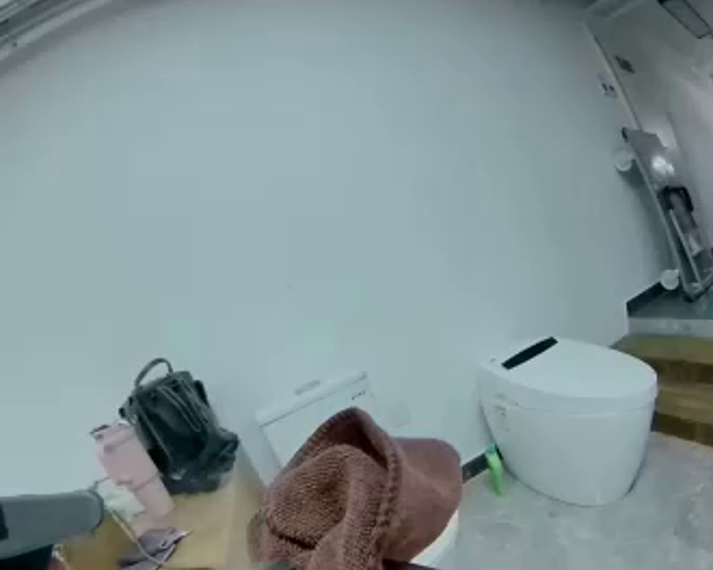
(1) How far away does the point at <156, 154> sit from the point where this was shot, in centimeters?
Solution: approximately 108.9 cm
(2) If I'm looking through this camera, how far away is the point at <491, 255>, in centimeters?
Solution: approximately 143.2 cm
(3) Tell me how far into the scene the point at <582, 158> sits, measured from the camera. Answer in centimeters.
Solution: approximately 181.0 cm
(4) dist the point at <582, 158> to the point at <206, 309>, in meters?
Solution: approximately 2.161 m
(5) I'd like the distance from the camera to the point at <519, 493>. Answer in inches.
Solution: approximately 40.9 in
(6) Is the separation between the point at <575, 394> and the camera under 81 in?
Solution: yep
